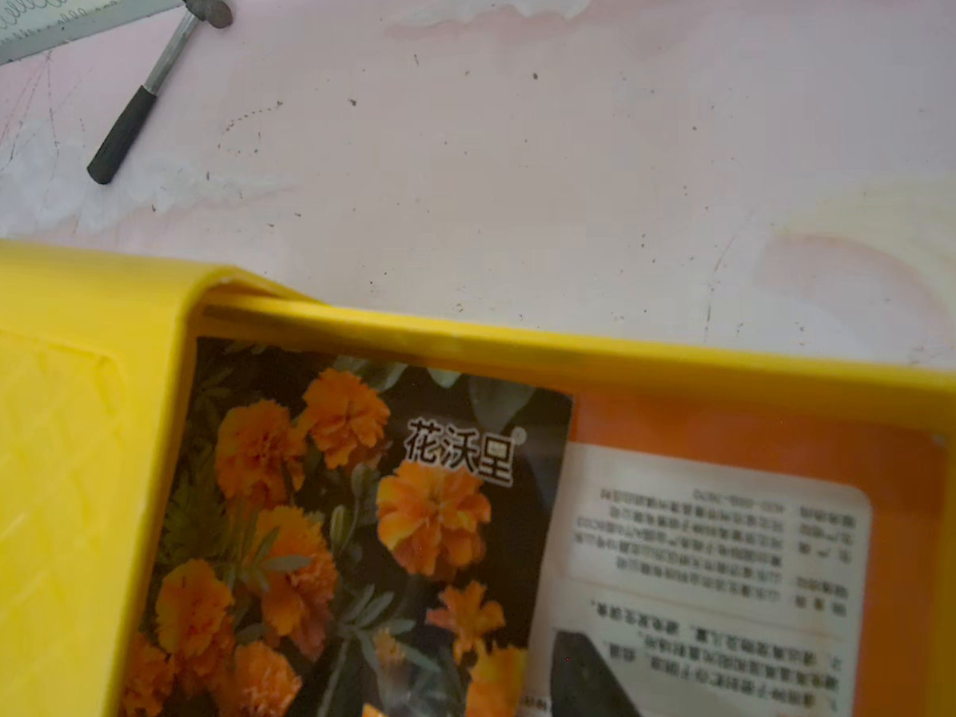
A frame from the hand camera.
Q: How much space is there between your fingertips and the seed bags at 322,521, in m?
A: 0.046
